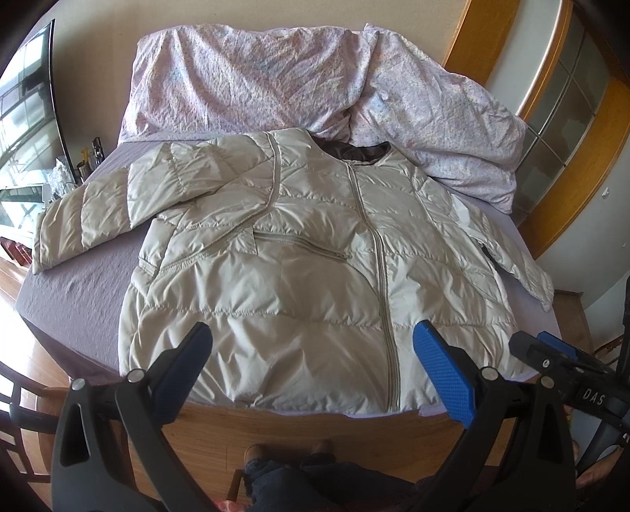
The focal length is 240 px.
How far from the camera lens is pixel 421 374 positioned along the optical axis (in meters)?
0.22

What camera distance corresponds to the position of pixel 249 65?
387 millimetres

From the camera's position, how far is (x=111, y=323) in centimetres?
20.4

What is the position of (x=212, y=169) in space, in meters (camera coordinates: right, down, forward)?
(-0.158, -0.136, 0.337)

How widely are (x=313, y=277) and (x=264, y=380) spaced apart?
0.401 feet

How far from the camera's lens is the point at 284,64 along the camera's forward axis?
405 mm

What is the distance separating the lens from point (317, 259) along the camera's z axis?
284 mm

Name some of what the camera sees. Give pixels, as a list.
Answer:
- bed (75, 284)

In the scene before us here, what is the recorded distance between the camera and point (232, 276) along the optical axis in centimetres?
23.0

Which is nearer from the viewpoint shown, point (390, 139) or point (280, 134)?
point (280, 134)

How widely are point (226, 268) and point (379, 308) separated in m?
0.18

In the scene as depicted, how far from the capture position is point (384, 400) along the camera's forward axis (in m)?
0.21

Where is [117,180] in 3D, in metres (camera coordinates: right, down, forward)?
(-0.343, -0.133, 0.303)

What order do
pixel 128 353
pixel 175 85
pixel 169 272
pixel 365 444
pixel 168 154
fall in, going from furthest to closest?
pixel 365 444 > pixel 175 85 > pixel 168 154 > pixel 169 272 > pixel 128 353

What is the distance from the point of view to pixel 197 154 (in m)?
0.34

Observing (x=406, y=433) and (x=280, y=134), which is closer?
(x=280, y=134)

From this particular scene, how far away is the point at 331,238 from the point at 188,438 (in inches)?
37.20

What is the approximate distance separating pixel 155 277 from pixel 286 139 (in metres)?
0.38
